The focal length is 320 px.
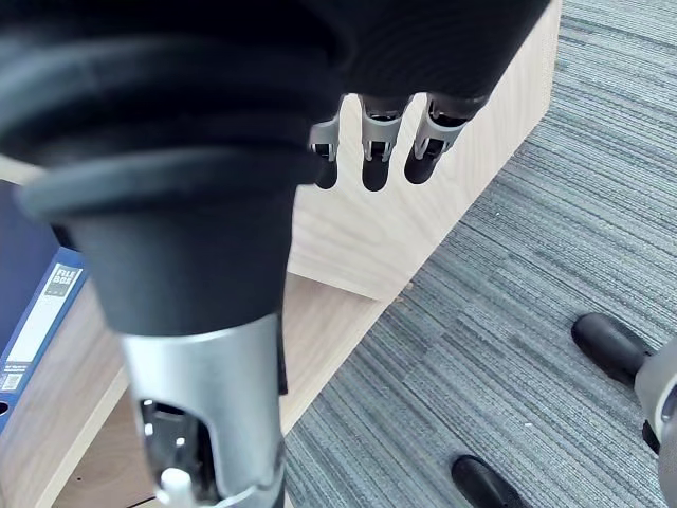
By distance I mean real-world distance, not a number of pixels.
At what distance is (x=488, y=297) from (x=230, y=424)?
593 millimetres

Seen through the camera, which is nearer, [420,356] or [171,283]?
[171,283]

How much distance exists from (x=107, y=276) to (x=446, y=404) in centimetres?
62.1

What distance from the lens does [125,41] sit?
0.132 feet

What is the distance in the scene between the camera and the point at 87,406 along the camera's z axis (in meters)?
0.303

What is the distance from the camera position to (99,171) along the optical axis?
0.047m

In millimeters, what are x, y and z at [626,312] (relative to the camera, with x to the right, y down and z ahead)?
(448, 68, 470)

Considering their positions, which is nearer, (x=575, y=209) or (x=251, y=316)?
(x=251, y=316)

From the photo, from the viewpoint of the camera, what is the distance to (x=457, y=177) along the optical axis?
1.541ft

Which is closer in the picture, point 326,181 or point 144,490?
point 326,181

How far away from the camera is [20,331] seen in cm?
32.5

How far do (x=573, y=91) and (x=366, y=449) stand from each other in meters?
0.766

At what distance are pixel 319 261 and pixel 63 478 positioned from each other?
34.7cm

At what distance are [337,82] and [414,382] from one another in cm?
61.8

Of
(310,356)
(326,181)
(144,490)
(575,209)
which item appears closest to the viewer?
(326,181)

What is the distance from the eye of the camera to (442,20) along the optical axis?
0.057m

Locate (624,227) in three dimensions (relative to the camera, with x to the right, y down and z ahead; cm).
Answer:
(46.4, -6.4, 49.1)

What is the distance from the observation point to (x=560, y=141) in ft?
1.828

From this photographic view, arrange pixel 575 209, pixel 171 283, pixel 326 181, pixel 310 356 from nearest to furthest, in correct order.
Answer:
pixel 171 283
pixel 326 181
pixel 575 209
pixel 310 356

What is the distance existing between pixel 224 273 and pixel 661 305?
0.640 metres

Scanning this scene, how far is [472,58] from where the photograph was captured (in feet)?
0.222

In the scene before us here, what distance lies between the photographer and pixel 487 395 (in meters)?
0.542

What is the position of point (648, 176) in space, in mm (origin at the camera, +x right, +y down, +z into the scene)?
(501, -143, 485)
